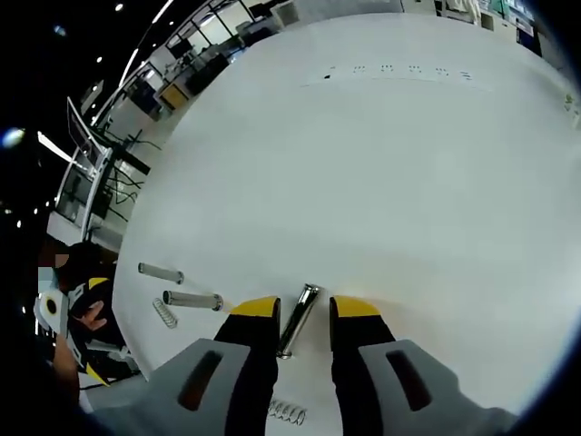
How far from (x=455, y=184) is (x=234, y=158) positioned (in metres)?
0.253

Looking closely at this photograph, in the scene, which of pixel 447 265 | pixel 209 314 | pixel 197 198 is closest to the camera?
pixel 447 265

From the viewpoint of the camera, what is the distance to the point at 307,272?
14.3 cm

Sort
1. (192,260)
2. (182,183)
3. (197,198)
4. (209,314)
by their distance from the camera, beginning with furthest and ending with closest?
(182,183)
(197,198)
(192,260)
(209,314)

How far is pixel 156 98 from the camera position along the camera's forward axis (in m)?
2.984

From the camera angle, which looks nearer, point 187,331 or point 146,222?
point 187,331

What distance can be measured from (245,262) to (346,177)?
11.9cm

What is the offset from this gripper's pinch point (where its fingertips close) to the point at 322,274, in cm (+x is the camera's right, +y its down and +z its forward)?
(1.5, -1.7, 1.2)

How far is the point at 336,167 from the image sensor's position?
17.0 cm

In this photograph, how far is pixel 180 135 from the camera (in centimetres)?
41.0

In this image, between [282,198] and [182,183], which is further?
[182,183]

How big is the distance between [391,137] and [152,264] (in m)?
0.375

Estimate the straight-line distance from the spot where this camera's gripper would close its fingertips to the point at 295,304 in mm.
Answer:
15

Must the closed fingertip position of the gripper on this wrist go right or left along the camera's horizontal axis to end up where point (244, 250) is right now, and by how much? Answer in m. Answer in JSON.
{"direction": "left", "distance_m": 0.055}

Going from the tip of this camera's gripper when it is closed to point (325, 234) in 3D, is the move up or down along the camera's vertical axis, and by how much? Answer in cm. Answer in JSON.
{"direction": "up", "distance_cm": 4.6}

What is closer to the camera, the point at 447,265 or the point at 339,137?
the point at 447,265

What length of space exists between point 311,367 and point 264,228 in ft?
0.420

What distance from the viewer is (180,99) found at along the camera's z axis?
10.804ft

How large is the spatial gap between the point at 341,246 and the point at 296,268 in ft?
0.130

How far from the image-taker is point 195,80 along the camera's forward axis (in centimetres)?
315.7

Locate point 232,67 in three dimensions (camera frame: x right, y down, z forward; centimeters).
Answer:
(-23.7, -53.6, 52.0)

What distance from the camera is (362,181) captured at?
0.154m

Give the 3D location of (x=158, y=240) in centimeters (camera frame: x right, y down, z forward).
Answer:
(-23.4, 4.3, 26.0)

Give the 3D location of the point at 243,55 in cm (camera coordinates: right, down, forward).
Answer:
(-22.2, -65.2, 56.5)

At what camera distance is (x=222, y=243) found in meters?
0.191

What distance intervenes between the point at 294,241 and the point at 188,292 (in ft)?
0.483

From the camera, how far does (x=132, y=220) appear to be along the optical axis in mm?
365
